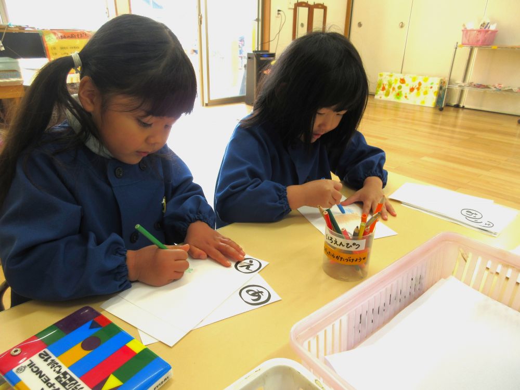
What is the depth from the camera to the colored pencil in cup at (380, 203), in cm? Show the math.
Edge pixels: (384, 195), (377, 212)
True size parallel to the image plane ~ 3.3 cm
Apparent size = sqrt((384 - 377)**2 + (212 - 195)**2) = 18 px
Focal length ~ 370 px
Depth = focal length * true size / apparent size = 370 * 3.3 / 18 = 67.8 cm
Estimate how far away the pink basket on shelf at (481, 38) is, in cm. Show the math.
Edge pixels: (461, 37), (495, 38)
True size parallel to the image plane ~ 37.9 cm
Apparent size = sqrt((495 - 461)**2 + (38 - 37)**2) = 34 px
Depth = focal length * true size / apparent size = 370 * 37.9 / 34 = 412.4 cm
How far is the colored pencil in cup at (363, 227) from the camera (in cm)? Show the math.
Edge pixels: (365, 213), (359, 237)
True size parallel to the image plane ~ 4.0 cm
Apparent size = sqrt((365 - 359)**2 + (237 - 213)**2) = 25 px
Depth = focal length * true size / apparent size = 370 * 4.0 / 25 = 59.2 cm
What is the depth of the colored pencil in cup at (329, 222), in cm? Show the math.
Edge pixels: (324, 210), (331, 230)
True size parallel to the image plane ~ 3.5 cm
Apparent size = sqrt((331 - 324)**2 + (230 - 210)**2) = 21 px
Depth = focal length * true size / apparent size = 370 * 3.5 / 21 = 61.7 cm
